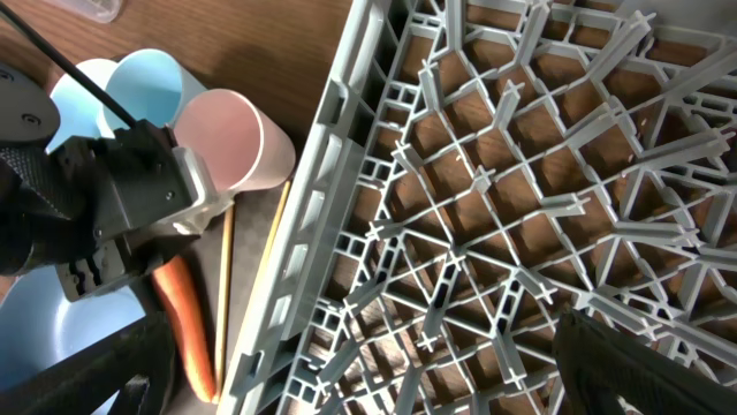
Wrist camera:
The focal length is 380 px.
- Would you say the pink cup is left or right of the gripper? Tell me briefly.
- Left, no doubt.
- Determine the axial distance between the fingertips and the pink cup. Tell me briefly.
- Still 229 millimeters.
